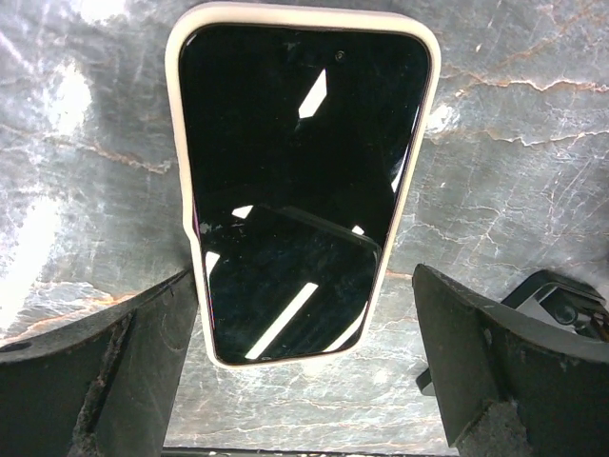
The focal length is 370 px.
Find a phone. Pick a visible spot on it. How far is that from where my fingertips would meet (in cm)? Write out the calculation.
Where the fingertips would meet: at (305, 276), depth ≈ 14.9 cm
Phone: at (301, 104), depth ≈ 11.0 cm
Ahead = object depth - fingertip depth = 11.0 - 14.9 = -3.9 cm
Right of the fingertips ≈ -0.1 cm
Down from the fingertips ≈ -5.6 cm
Straight-line distance = √(ahead² + right² + down²) = √((-3.9)² + (-0.1)² + (-5.6)²) = 6.8 cm
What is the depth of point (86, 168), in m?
0.114
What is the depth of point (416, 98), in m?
0.118
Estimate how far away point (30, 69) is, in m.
0.095
